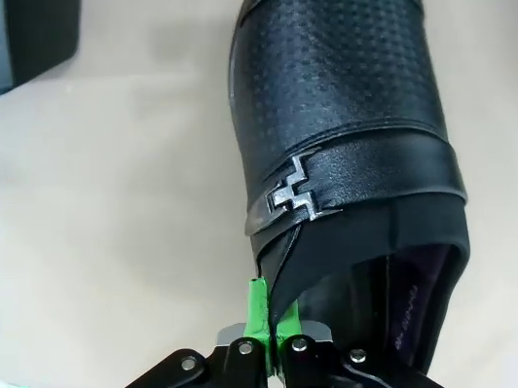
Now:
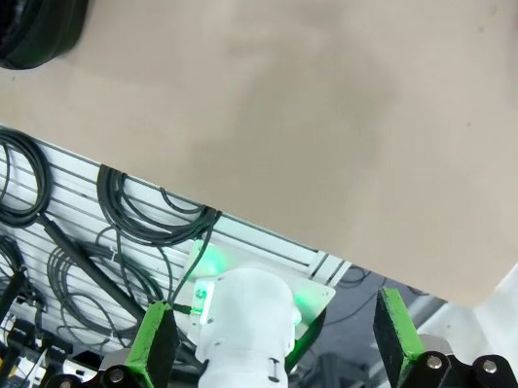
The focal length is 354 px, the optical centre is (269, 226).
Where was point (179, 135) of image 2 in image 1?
[442, 373]
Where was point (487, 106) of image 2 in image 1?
out of view
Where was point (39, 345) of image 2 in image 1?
out of view
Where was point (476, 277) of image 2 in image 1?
out of view
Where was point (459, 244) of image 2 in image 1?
out of view
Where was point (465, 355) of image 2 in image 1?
out of view
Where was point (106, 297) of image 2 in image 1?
out of view
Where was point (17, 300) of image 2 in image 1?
out of view
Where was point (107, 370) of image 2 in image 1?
on the gripper
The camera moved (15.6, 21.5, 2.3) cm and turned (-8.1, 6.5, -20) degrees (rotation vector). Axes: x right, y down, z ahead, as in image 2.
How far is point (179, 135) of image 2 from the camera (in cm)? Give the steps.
Same point in image 1: (442, 373)
Lens distortion: too large to triangulate
Estimated depth ≈ 29.4 cm
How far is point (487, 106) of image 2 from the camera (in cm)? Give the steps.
Same point in image 1: out of view, so can't triangulate
Estimated depth ≈ 26.6 cm
